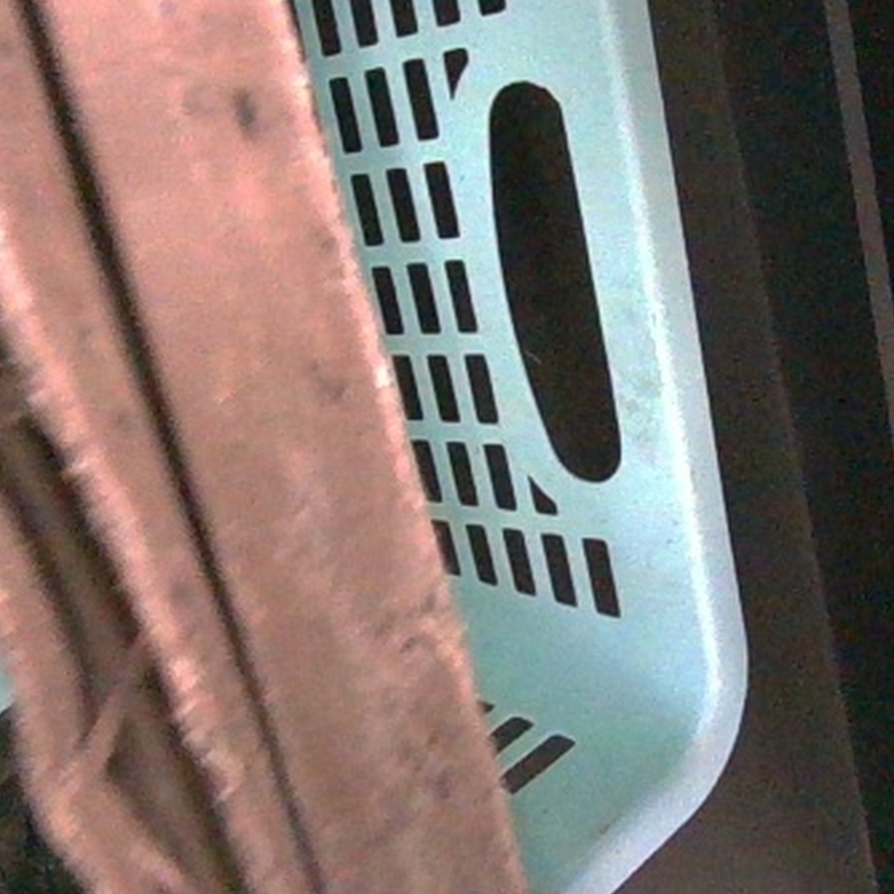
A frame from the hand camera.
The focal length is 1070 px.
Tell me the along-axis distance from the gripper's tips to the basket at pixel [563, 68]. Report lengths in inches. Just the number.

7.4

